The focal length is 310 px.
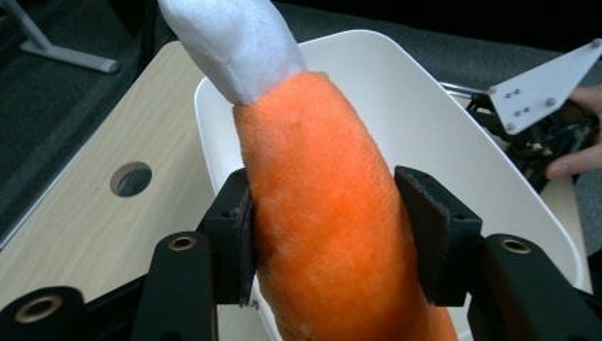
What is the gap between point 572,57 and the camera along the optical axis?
251mm

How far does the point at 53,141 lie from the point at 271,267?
1.483 meters

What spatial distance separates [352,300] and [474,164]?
20.2 centimetres

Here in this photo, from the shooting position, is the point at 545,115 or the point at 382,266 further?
the point at 545,115

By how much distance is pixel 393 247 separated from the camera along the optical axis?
0.084 metres

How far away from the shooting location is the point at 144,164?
383 mm

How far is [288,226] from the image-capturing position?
82 mm

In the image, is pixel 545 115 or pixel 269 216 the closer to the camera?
pixel 269 216

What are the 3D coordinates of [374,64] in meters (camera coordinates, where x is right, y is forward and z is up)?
(0.070, 0.295, 0.102)

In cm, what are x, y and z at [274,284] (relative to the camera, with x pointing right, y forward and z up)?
(-0.7, 8.4, -3.1)

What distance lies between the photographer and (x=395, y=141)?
0.319 m

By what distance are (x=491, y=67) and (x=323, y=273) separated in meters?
1.548

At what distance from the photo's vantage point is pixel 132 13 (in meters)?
1.345

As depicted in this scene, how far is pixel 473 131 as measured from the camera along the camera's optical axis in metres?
0.229

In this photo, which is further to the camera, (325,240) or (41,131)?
(41,131)

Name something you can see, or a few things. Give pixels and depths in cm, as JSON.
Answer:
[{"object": "white bin", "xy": [439, 134], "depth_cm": 26.1}, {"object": "orange plush toy", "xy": [334, 213], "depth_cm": 8.1}]

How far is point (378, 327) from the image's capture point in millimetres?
80
